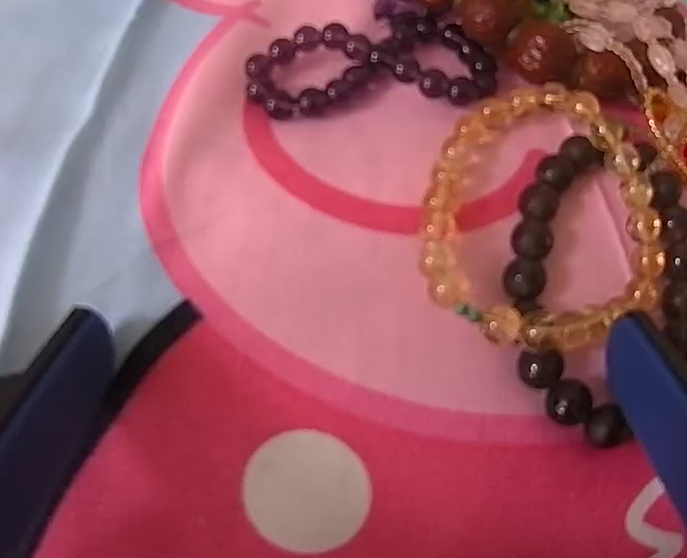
From the viewpoint of this shot, is the point at (x=511, y=376) under 5 centimeters away? (yes/no)
no
From the point at (x=511, y=376), how far is the point at (x=632, y=517), in centimeters?
about 4.0 centimeters
What is the depth value of the point at (x=632, y=517), in centimeters?
about 10.2 centimeters
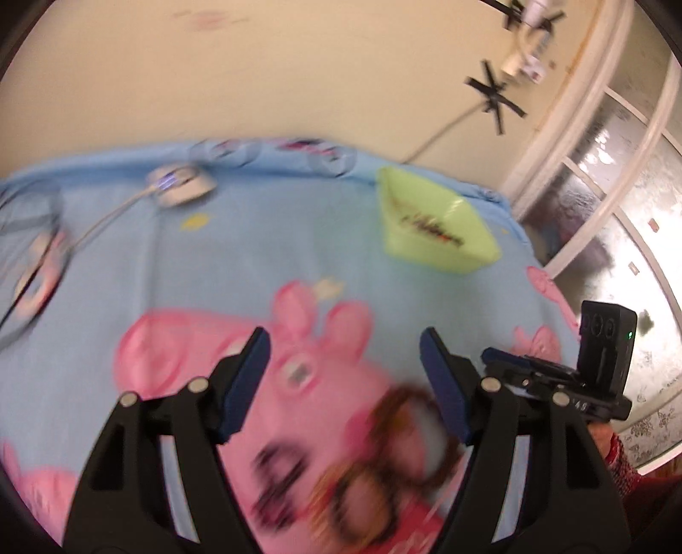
From the viewpoint of this shot, is the point at (x=212, y=76) under 51 centimeters away? (yes/no)
yes
From the point at (x=340, y=477), how far is the point at (x=122, y=229), in centimeters?
about 30.4 centimeters
What is the depth value of the point at (x=409, y=275), in centimeters?
about 30.7 centimeters
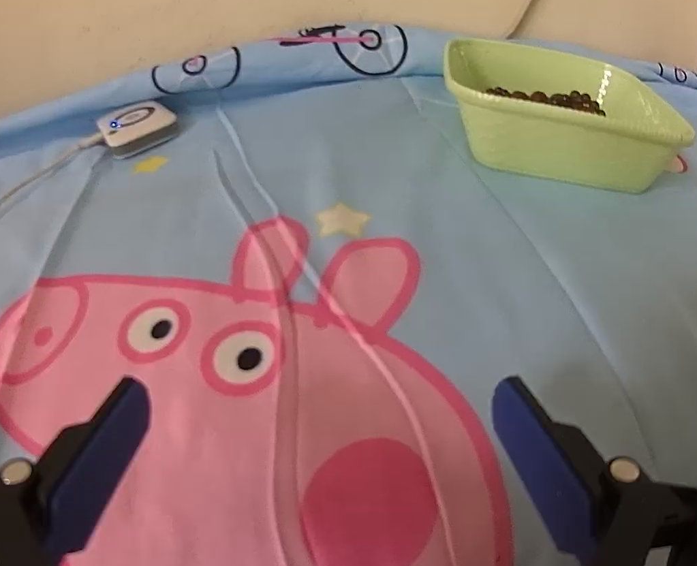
From the viewpoint of this shot, is the point at (x=477, y=229) under 50 centimeters away? (yes/no)
yes
From the point at (x=477, y=229), how far is the point at (x=535, y=28), in centimeters?
about 33.2 centimeters
What is the depth value of the point at (x=287, y=26), in centimeters?
about 33.7 centimeters
